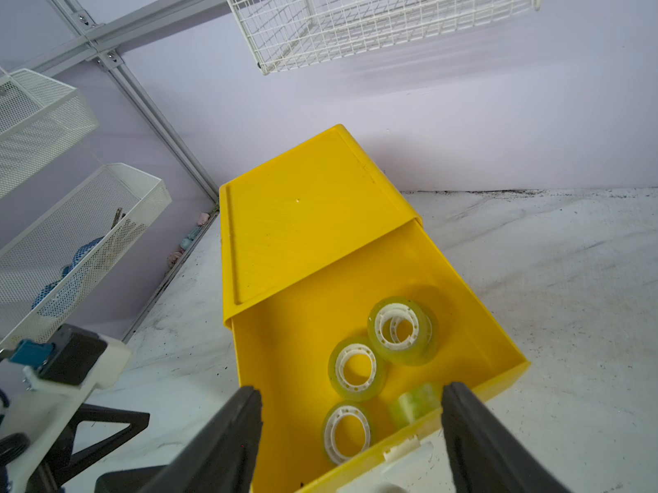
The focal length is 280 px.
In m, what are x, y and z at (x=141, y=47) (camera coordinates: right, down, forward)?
(-0.367, -0.367, 0.564)

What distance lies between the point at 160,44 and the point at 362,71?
0.404 meters

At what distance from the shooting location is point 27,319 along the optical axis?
45.0 cm

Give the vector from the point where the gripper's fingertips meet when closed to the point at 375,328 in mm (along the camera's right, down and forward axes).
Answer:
(31, 14, 129)

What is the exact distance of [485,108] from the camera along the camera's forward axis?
39.8 centimetres

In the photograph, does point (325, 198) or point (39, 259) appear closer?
point (325, 198)

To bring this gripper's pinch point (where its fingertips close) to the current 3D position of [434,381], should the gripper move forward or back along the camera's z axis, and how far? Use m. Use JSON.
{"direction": "forward", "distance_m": 0.126}

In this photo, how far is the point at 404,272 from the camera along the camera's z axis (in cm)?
28.2

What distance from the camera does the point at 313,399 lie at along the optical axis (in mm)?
243

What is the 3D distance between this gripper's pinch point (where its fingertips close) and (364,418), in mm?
136

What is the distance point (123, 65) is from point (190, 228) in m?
0.371

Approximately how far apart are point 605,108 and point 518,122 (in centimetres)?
10.1

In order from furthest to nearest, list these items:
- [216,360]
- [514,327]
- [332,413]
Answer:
[216,360]
[514,327]
[332,413]

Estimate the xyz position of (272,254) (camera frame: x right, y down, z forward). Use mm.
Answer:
(-52, 7, 269)

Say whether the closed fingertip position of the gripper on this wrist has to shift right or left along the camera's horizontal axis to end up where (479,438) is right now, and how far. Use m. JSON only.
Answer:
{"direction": "right", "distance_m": 0.030}

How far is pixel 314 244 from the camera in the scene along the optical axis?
259 millimetres

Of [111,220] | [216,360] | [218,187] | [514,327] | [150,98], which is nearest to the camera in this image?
[514,327]

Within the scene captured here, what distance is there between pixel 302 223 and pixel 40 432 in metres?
0.237

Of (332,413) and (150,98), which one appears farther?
(150,98)

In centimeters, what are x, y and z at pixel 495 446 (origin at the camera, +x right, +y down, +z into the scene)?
(4.0, 4.5, 6.4)

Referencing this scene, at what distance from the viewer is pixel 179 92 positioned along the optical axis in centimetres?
61.4

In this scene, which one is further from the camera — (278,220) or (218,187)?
(218,187)

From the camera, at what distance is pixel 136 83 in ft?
2.077

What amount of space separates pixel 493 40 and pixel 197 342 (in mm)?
644

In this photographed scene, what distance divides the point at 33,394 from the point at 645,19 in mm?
648

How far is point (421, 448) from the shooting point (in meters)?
0.317

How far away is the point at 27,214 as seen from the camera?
0.524 metres
